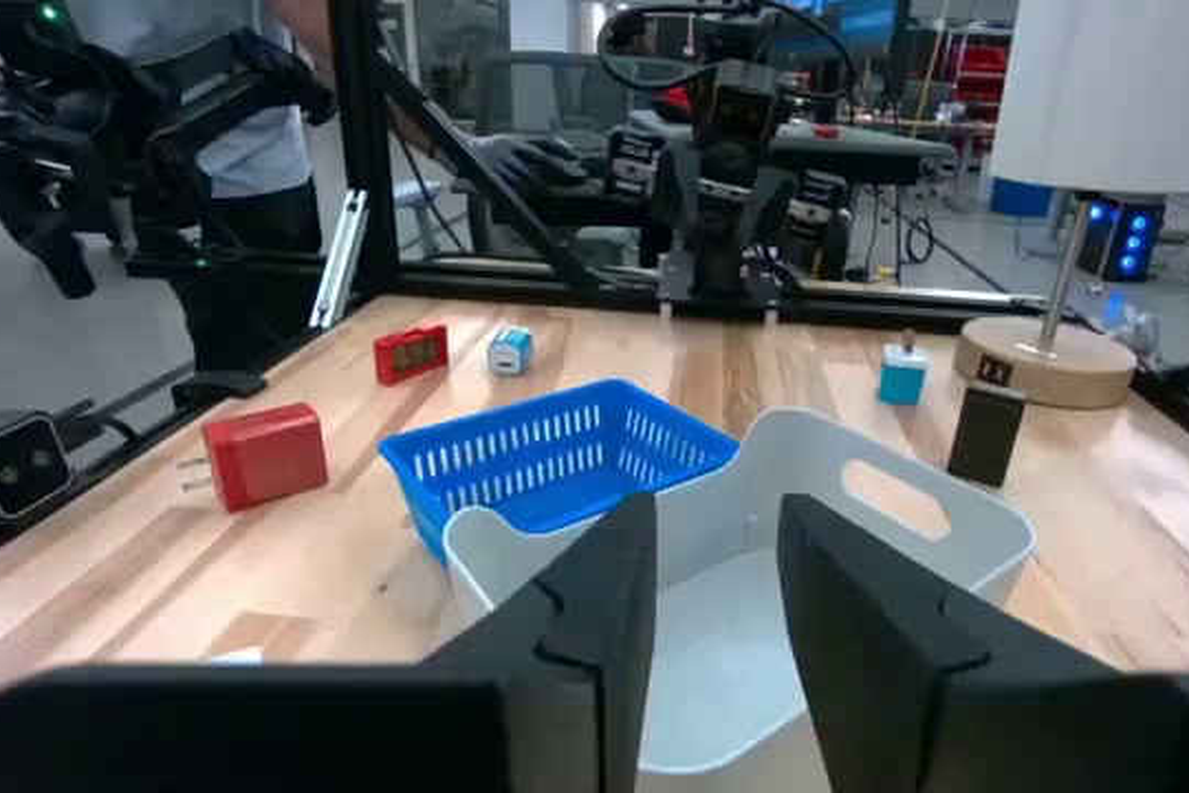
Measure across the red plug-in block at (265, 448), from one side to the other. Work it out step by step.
Actual size ≈ 5.0 cm
Opposite edges: (257, 412), (276, 498)
Apparent size = √((276 - 257)² + (498 - 412)²) = 88 px
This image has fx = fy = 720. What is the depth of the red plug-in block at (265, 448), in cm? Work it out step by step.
Depth = focal length · actual size / apparent size = 720 · 5.0 / 88 = 40.9 cm
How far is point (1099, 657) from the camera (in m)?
0.33
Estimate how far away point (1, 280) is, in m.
3.39
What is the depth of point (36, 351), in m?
2.68
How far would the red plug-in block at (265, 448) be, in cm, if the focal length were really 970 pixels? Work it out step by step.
Depth = focal length · actual size / apparent size = 970 · 5.0 / 88 = 55.1 cm
